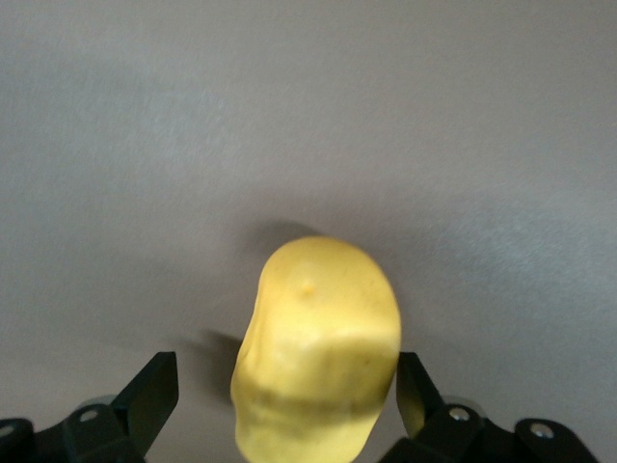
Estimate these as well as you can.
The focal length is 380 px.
**Which way should you move, and how far in each direction, so you point directly at the potato at 318,338? Reply in plain English.**
0.5 inches right and 1.3 inches up, then it's aligned.

**Estimate the distance from the camera to the potato at 318,338. Reply in plain English.**
4.7 inches, roughly.

